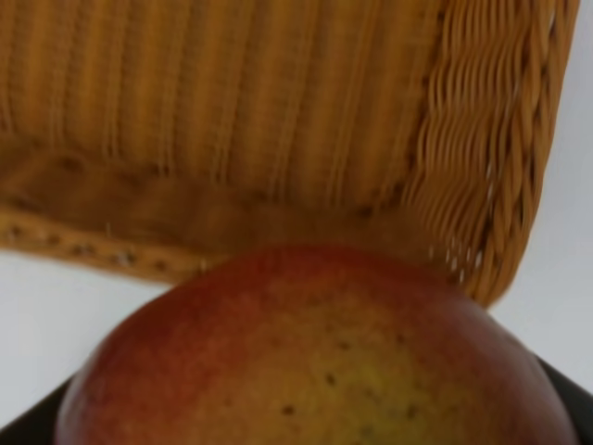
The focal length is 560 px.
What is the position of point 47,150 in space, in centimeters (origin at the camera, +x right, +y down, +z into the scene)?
(-10.1, -3.1, 23.0)

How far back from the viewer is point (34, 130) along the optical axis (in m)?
0.232

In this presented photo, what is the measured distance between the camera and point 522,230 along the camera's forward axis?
186mm

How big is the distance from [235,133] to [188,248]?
61 millimetres

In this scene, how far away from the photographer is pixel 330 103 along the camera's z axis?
22.8 cm

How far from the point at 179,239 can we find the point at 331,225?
0.061m

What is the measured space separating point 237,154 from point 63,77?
7.7 cm

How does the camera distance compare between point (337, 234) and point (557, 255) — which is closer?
point (337, 234)

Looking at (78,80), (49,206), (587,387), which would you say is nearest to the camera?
(587,387)

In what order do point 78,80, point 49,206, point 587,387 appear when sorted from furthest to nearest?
point 78,80, point 49,206, point 587,387

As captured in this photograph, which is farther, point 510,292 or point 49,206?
point 510,292

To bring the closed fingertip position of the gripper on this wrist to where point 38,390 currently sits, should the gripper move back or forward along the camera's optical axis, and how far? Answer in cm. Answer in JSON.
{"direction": "back", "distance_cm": 2.5}

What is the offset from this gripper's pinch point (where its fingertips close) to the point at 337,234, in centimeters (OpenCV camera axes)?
(1.2, -2.8, 9.5)

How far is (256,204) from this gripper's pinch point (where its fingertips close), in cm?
11.3

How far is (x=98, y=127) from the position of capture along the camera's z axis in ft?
0.758

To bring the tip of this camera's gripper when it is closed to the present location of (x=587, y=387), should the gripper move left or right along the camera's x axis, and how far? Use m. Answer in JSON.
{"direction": "right", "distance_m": 0.044}

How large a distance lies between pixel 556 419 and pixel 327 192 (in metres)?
0.142

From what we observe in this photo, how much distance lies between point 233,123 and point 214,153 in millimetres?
14

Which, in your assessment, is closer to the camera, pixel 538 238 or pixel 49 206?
pixel 49 206

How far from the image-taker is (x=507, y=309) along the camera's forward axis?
0.854ft

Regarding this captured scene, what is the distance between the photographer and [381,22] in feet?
0.739

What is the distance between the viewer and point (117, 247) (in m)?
0.191

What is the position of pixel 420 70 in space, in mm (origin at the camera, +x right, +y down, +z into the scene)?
(51, -63, 227)

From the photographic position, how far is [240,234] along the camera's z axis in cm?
20.1

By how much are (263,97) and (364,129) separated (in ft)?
0.142

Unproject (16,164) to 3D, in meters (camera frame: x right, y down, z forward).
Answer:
(-0.107, -0.024, 0.217)

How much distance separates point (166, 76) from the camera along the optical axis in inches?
8.98
